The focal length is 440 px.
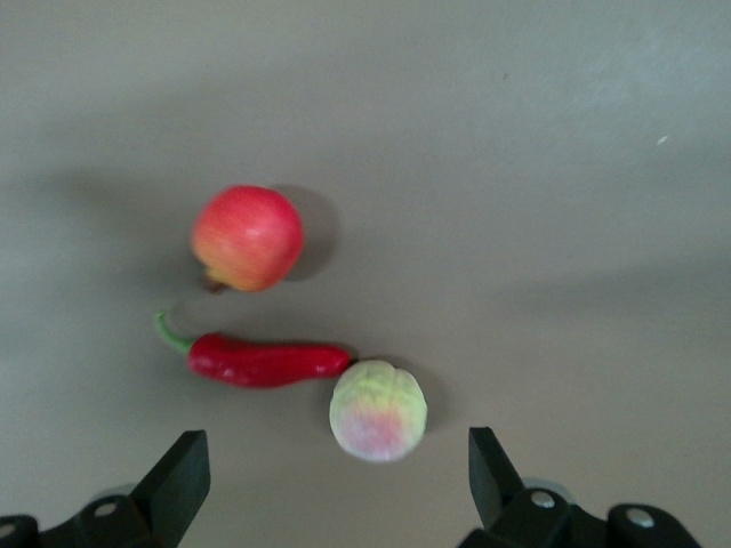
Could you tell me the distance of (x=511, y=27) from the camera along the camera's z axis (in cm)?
30.9

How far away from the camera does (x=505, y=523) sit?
9.6 cm

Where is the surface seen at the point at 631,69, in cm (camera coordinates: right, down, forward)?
(18.4, -14.5, 30.6)

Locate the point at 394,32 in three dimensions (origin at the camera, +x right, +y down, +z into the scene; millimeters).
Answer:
(19, -177, 319)

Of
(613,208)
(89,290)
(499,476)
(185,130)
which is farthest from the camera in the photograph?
(89,290)

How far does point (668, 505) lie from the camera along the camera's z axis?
14.80 inches

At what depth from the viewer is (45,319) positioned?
0.409m

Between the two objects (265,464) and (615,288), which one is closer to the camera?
(615,288)

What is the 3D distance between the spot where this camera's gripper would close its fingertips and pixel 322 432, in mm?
253

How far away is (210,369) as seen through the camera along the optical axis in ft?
1.182

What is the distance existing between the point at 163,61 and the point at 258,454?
1.145ft

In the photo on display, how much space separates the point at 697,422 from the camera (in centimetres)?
35.7

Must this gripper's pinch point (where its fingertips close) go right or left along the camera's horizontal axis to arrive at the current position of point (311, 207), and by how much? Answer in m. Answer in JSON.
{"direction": "left", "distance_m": 0.035}

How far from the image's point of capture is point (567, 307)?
0.349 meters

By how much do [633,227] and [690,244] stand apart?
1.73 inches

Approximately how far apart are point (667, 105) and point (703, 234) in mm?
98

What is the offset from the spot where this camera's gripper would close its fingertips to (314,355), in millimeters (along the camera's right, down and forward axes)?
(-32, 5, 193)

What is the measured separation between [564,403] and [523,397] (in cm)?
3.4

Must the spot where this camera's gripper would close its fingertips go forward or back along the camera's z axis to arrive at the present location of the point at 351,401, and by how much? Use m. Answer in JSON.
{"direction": "forward", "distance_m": 0.166}

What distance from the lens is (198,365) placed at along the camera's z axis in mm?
363

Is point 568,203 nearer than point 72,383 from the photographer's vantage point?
Yes

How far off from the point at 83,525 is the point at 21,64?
0.409 meters

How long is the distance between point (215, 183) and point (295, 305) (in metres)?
0.120

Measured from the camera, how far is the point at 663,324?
1.124ft

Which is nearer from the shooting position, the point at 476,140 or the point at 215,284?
the point at 476,140

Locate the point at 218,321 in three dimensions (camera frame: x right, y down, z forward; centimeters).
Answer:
(-13.1, 4.0, 38.7)

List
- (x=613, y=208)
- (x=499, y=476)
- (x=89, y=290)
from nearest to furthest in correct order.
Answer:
(x=499, y=476) < (x=613, y=208) < (x=89, y=290)
